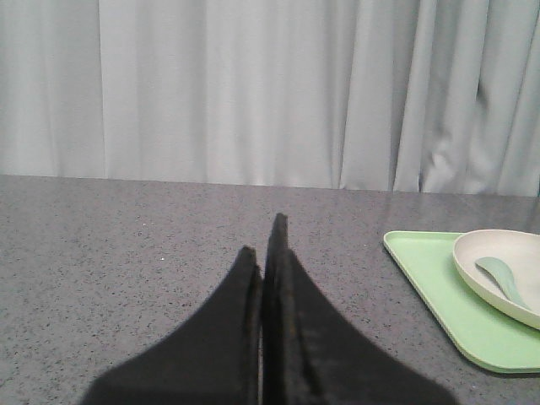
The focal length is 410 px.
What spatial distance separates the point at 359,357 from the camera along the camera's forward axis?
0.068m

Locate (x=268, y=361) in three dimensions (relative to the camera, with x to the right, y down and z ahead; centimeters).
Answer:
(0.0, 4.1, 9.7)

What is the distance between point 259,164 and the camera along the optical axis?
2.583ft

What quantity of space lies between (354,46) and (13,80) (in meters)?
0.576

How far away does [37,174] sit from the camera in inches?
29.66

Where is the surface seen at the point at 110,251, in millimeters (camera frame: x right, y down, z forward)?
(-206, 86, 533)

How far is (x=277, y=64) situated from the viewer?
722mm

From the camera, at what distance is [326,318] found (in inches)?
3.21

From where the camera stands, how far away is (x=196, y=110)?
2.413ft

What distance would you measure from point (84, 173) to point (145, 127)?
0.143 meters

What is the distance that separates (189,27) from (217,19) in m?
0.048

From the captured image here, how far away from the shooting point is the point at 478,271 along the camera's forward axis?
53.4cm

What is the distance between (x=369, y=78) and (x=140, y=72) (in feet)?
1.295

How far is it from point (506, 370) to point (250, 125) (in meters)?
0.532

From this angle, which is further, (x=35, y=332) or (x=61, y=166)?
(x=61, y=166)

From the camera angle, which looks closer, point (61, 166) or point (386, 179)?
point (61, 166)

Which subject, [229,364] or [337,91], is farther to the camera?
[337,91]

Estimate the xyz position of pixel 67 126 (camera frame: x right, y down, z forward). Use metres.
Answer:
(-0.352, -0.099, 0.724)

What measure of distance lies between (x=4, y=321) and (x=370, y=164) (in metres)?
0.626

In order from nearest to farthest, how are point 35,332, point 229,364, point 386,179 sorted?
point 229,364 < point 35,332 < point 386,179

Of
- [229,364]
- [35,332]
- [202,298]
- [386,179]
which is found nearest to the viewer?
[229,364]

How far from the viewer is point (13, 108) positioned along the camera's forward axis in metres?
0.707

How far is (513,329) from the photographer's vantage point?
0.439 m
